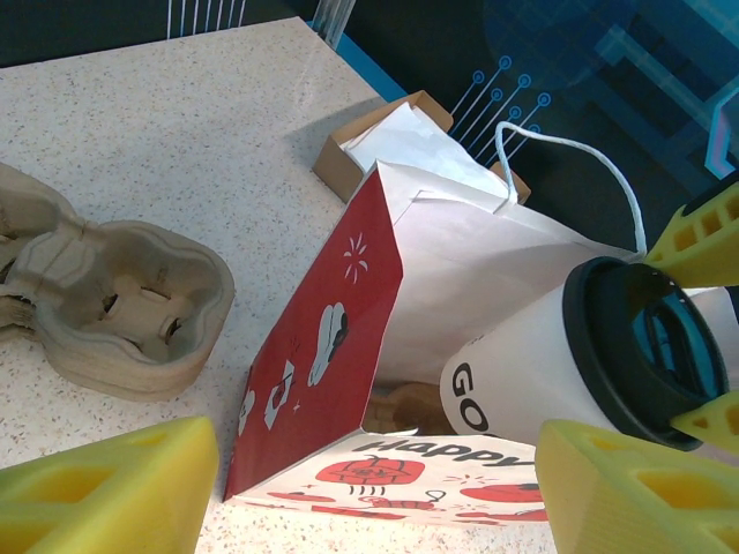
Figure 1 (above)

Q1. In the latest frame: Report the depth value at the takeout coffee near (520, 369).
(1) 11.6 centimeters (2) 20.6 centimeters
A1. (2) 20.6 centimeters

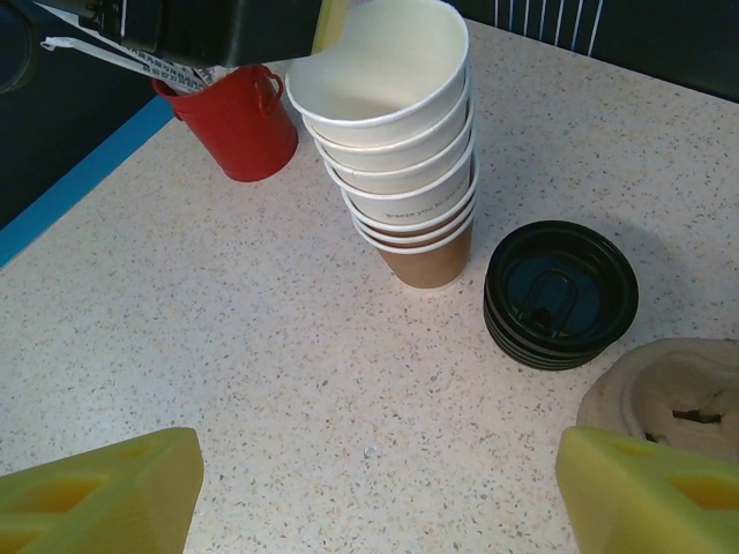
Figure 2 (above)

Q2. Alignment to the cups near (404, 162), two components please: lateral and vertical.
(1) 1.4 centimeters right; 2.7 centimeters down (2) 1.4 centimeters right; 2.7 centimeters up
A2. (2) 1.4 centimeters right; 2.7 centimeters up

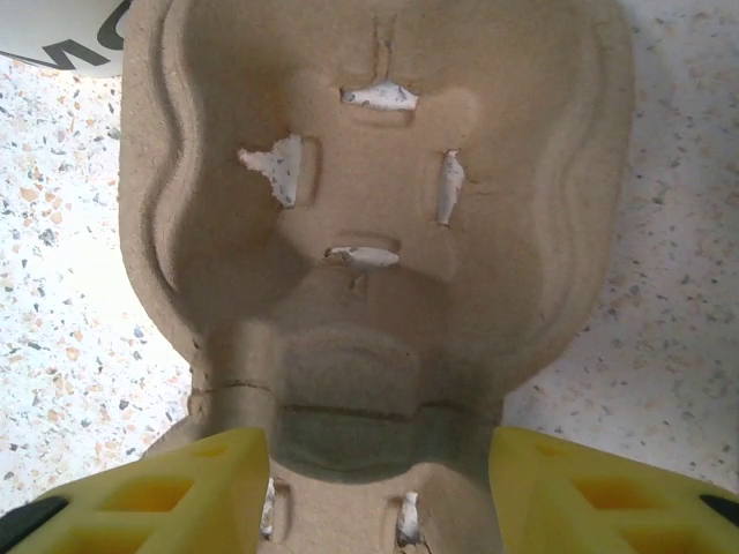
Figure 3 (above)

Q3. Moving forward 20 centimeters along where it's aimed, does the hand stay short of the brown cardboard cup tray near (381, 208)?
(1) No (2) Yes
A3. (1) No

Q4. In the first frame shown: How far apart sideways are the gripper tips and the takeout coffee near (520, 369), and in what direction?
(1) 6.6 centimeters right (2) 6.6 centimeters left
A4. (1) 6.6 centimeters right

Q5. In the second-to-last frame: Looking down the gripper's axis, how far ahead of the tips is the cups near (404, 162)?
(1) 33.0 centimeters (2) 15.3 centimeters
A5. (2) 15.3 centimeters

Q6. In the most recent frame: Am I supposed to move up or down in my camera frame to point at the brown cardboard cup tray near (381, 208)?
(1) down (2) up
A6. (2) up

